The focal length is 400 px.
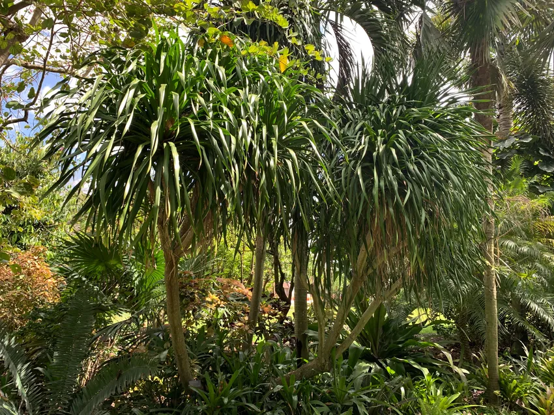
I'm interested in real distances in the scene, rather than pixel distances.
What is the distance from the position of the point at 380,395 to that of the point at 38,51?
377cm

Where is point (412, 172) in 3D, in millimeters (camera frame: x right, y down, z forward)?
(856, -225, 2535)

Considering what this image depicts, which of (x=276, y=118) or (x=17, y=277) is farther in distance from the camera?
(x=17, y=277)

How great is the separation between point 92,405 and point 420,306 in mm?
2656

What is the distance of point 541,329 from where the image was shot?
5504mm

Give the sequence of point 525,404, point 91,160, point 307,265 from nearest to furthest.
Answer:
point 91,160 < point 307,265 < point 525,404

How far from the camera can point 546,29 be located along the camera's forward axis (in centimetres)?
434

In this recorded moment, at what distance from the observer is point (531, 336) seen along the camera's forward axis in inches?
217

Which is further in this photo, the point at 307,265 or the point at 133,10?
the point at 307,265

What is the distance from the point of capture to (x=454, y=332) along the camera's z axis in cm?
598

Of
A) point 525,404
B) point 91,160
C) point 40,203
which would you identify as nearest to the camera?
point 91,160

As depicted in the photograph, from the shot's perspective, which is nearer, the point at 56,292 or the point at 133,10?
the point at 133,10

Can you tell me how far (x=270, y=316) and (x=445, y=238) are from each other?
2499 millimetres

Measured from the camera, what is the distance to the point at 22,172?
3.53 metres

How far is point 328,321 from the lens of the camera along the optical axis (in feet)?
14.7

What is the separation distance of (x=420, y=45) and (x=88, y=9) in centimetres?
369

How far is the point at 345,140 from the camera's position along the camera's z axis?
111 inches

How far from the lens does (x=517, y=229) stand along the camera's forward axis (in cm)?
513

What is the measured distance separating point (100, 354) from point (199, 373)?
1.12 m

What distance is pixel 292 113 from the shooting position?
243cm

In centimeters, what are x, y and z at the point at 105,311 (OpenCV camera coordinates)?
(-147, 90, 343)

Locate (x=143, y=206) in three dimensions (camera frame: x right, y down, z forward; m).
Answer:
(-0.71, -0.01, 2.14)

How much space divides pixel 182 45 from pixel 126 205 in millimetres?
953
